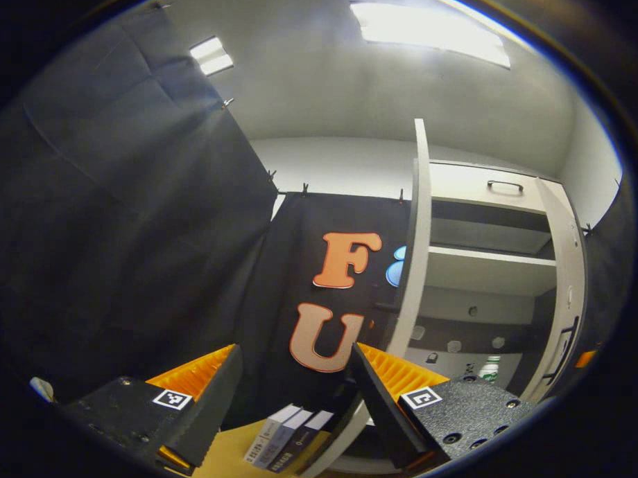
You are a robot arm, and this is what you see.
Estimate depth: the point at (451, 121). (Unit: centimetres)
About 137.6 centimetres
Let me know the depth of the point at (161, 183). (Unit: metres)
About 0.491 metres
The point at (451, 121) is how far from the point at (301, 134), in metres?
About 1.456 metres
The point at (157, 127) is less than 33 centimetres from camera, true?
Nope
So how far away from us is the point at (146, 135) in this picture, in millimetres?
About 398 millimetres
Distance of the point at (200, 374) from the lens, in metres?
About 0.087 metres
